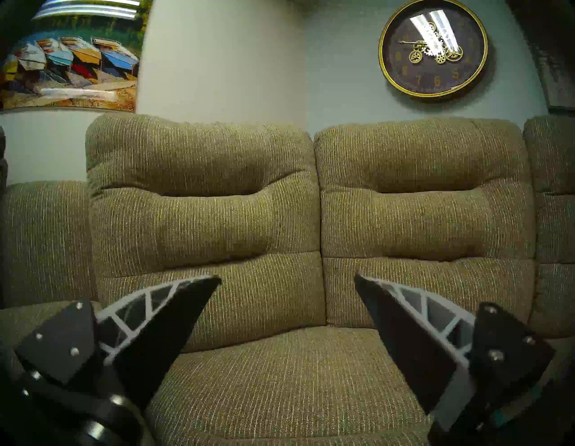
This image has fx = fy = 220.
Prompt: Distance of the spot at pixel (326, 374) from the lens?
Response: 15.0 inches

Prompt: distance camera the spot at pixel (125, 315)
Response: 2.6 inches

Prompt: What's the z-distance of the spot at pixel (317, 145) from the camera?
Response: 30.3 inches

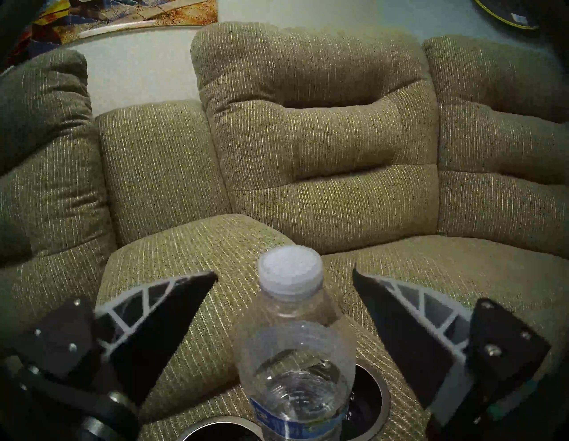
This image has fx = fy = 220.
Prompt: Distance of the white cap near (289, 273) from the lens?
Response: 3.4 inches

Prompt: distance camera the spot at pixel (440, 83)
Response: 22.7 inches

Prompt: What's the z-distance of the spot at pixel (273, 252) from the camera?
Response: 3.9 inches

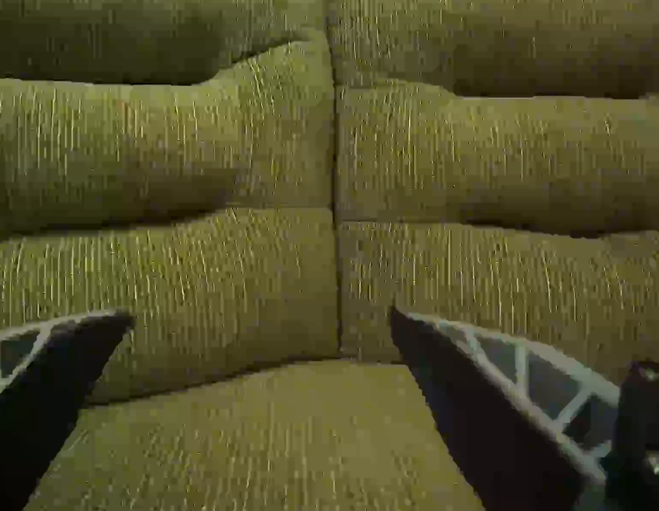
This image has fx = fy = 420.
Prompt: Distance of the sofa near (246, 468) from the lens?
Response: 14.0 inches

Prompt: distance camera the spot at pixel (100, 435)
Response: 14.8 inches

Prompt: What's the z-distance of the spot at pixel (398, 396) from the camera?
Response: 20.0 inches

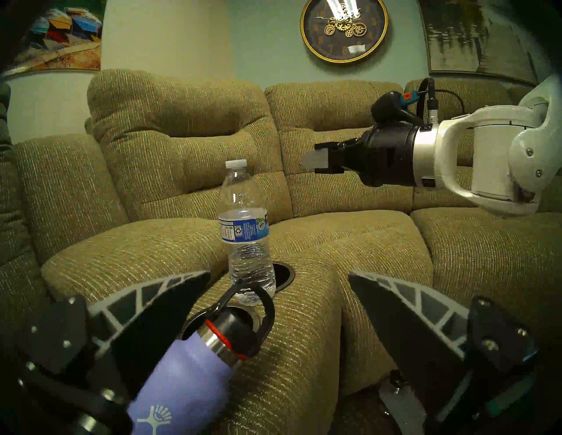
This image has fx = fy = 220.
Prompt: Distance of the flask near (188, 373) from the lens?
Response: 5.3 inches

Prompt: distance camera the spot at pixel (209, 222)
Response: 17.5 inches

Prompt: What's the z-distance of the spot at pixel (289, 34) from the camera?
Response: 55.4 inches

